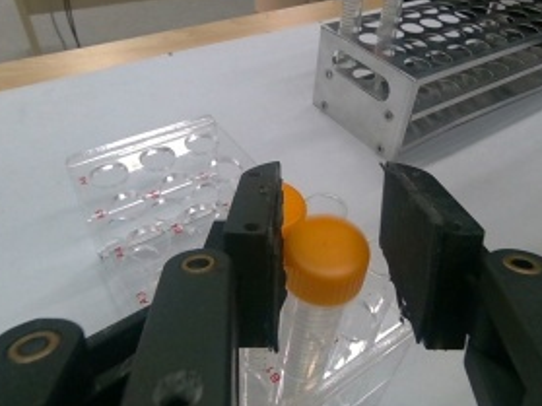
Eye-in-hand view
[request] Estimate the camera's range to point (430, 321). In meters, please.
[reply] Around 0.080 m.
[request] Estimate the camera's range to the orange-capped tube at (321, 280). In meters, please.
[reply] Around 0.087 m.
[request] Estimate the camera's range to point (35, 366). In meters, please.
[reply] Around 0.055 m.
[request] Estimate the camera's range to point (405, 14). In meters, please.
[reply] Around 0.359 m.
